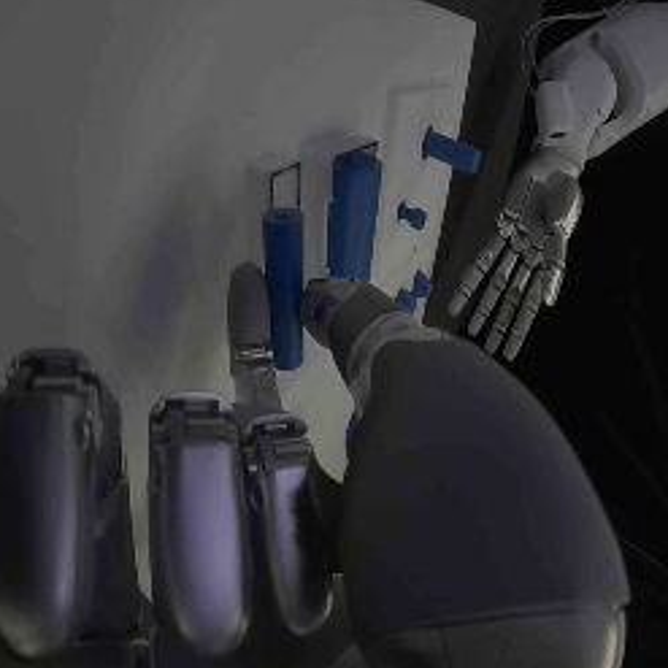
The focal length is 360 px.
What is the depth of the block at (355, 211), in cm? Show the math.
Physical size ≈ 2.4 cm
Opposite edges: (328, 209), (376, 214)
Size in the image = sqrt((376 - 328)^2 + (214 - 209)^2) = 48 px
Distance from the camera = focal length * physical size / size in the image = 360 * 2.4 / 48 = 18.0 cm
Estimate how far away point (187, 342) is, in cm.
15.1
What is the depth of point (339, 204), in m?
0.17
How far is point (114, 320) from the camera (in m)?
0.12
